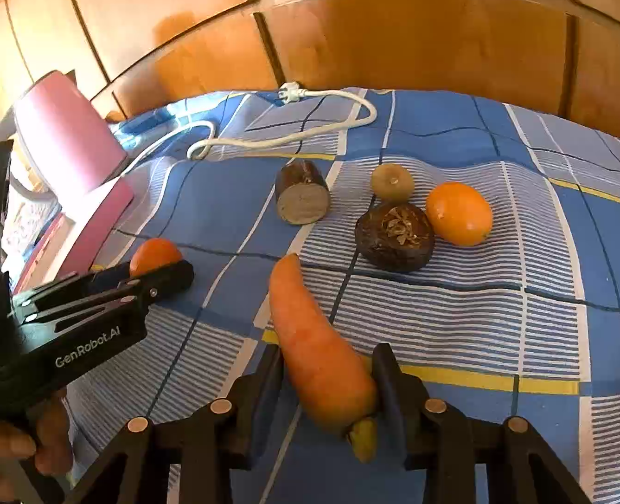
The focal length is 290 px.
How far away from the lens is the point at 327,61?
1.010 ft

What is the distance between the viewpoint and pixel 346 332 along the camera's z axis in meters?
0.128

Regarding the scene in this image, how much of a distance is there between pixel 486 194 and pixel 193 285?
0.198m

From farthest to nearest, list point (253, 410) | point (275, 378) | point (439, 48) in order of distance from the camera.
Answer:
point (439, 48), point (275, 378), point (253, 410)

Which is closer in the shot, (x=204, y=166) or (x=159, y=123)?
(x=204, y=166)

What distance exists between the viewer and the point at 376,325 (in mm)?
126

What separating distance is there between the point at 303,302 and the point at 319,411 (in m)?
0.049

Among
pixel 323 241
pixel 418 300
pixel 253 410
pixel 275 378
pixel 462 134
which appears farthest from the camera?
pixel 462 134

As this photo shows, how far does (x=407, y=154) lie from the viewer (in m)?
0.199

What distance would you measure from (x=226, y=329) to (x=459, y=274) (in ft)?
0.415

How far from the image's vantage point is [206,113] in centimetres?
39.0

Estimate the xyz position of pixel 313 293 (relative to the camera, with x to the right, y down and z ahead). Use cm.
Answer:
(0.2, 2.2, 14.8)

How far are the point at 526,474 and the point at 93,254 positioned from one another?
333 mm

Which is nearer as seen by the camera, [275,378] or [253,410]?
[253,410]

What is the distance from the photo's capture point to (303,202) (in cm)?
17.1

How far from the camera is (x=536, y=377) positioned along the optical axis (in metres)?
0.085

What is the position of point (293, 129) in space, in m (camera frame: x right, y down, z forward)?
(-0.016, -0.117, 0.253)

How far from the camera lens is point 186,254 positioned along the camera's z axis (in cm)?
19.4

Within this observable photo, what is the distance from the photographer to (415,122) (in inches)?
9.16

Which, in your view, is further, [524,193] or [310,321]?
[524,193]

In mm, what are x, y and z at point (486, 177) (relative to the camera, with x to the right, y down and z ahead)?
(119, -53, 163)

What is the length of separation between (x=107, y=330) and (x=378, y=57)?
36.8 centimetres

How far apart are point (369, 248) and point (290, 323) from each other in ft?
0.183
